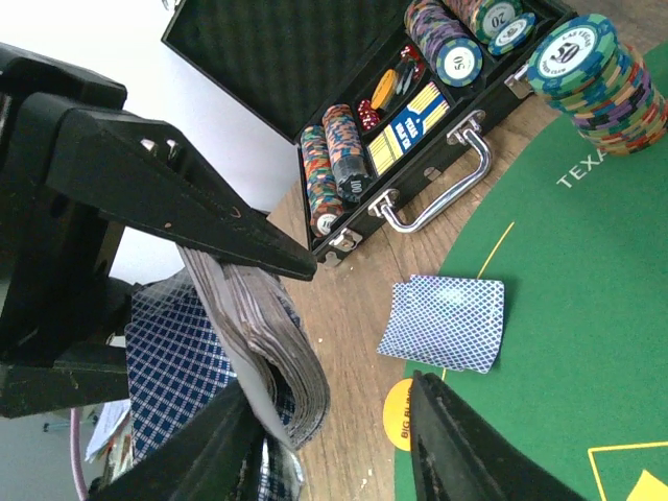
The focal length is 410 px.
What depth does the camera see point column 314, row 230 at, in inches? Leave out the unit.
17.0
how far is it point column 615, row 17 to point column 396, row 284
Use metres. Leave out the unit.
0.250
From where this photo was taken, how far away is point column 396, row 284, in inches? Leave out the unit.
13.7
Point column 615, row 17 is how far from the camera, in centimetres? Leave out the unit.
28.4
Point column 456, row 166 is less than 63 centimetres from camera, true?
yes
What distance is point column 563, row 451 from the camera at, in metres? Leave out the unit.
0.209
